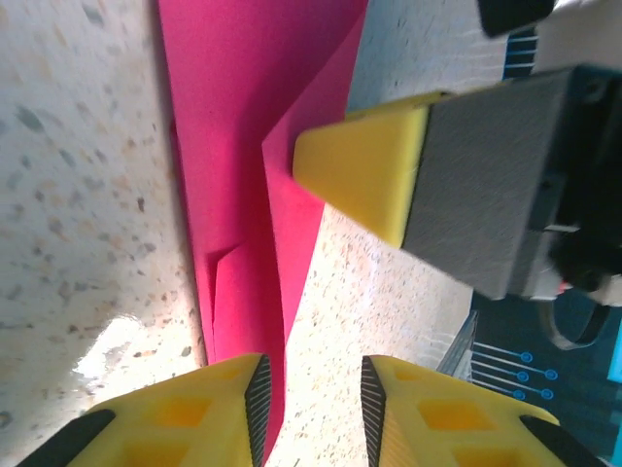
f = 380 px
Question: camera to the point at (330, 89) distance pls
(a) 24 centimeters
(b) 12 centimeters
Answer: b

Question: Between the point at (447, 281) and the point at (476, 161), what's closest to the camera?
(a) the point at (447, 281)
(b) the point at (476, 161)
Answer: b

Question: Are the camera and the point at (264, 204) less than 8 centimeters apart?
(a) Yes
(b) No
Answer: b

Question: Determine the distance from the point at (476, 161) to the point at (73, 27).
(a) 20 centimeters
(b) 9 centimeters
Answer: b

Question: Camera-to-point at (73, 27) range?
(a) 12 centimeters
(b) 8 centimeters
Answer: b

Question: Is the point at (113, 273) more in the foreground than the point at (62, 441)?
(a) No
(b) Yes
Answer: a

